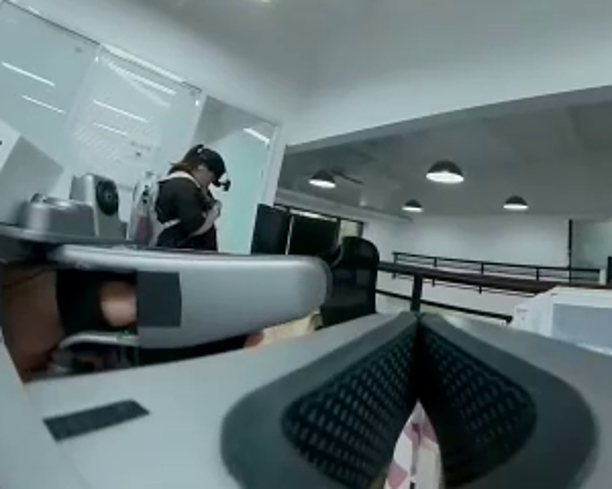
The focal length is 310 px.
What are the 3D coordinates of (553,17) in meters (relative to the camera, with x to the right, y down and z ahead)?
(1.535, -1.482, 1.195)

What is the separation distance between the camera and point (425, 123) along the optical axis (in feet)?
7.137

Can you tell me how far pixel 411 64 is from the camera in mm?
2259

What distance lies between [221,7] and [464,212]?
6.014m

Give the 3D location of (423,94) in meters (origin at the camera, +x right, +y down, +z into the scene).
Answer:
(0.874, -1.181, 2.112)

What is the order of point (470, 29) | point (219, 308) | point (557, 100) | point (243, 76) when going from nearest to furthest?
point (219, 308), point (557, 100), point (470, 29), point (243, 76)

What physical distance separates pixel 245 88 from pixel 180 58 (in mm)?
760

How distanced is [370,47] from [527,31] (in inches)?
67.56

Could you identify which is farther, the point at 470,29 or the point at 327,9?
the point at 327,9

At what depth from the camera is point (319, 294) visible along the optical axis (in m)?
0.139

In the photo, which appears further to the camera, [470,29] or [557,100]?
[470,29]

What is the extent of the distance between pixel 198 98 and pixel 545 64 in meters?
3.173

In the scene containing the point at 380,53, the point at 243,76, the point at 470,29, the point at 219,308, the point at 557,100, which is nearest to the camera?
the point at 219,308

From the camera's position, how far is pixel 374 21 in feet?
8.935

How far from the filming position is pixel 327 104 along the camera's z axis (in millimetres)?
3198

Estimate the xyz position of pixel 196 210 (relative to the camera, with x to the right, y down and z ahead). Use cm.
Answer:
(-54.9, -15.3, 162.1)

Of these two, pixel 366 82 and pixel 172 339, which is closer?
pixel 172 339

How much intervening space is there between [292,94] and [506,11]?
2.608 meters

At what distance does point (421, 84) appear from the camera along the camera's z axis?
7.014 ft

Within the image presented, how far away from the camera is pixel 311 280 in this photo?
5.35 inches

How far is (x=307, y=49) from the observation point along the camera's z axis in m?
3.505

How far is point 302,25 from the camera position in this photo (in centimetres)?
329.4

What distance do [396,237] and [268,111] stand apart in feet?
16.518
